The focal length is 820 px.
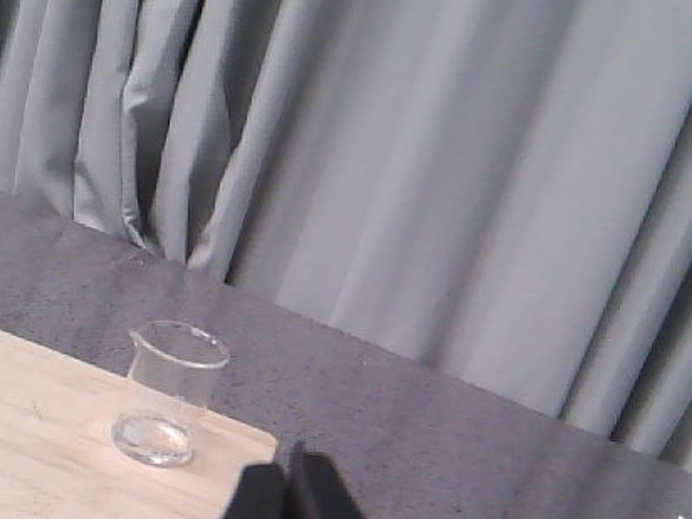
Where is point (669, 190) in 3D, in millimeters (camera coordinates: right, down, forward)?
(283, -60, 749)

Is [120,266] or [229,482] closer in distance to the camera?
[229,482]

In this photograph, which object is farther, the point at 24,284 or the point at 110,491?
the point at 24,284

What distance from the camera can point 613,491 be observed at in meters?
0.668

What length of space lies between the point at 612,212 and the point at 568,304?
9.1 centimetres

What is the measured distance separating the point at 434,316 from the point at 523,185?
0.484 feet

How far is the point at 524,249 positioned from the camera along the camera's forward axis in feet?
2.553

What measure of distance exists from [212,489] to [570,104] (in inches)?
19.81

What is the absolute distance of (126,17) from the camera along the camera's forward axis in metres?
0.755

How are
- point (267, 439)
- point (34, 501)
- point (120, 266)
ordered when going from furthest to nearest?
point (120, 266)
point (267, 439)
point (34, 501)

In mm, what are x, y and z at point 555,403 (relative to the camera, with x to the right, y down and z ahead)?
(198, 138, 794)

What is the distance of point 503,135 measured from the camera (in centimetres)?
76.9

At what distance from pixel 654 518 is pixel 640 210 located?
10.31 inches

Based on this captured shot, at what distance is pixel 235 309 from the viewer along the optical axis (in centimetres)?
74.7

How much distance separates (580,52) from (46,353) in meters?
0.521

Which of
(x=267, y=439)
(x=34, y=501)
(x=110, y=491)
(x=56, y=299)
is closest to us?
(x=34, y=501)

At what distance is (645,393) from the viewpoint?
0.798 m

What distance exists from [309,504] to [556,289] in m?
0.705

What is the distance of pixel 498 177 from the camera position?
779 millimetres

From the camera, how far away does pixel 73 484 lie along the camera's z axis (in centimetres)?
37.0

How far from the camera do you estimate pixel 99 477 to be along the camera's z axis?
38.4 centimetres

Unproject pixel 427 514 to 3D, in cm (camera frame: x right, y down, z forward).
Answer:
(5.1, 15.9, 51.2)

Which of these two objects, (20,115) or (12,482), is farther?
(20,115)
